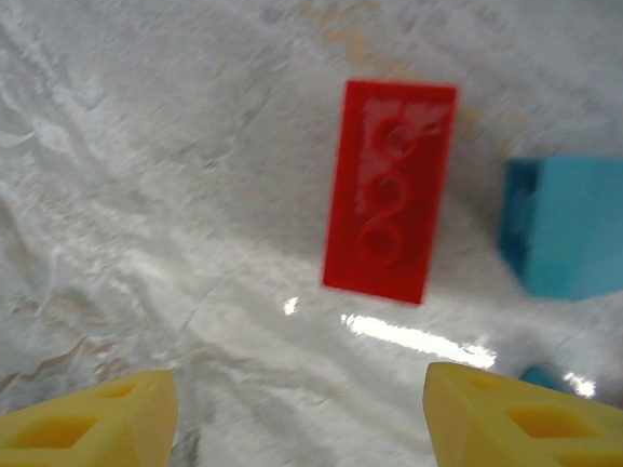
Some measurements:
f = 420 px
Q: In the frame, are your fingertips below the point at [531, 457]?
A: no
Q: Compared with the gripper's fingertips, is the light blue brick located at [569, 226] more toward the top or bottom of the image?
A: top
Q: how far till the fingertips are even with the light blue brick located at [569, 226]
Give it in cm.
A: 2.4 centimetres
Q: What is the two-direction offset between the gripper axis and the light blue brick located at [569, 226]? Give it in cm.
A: right: 6.7 centimetres, up: 2.8 centimetres
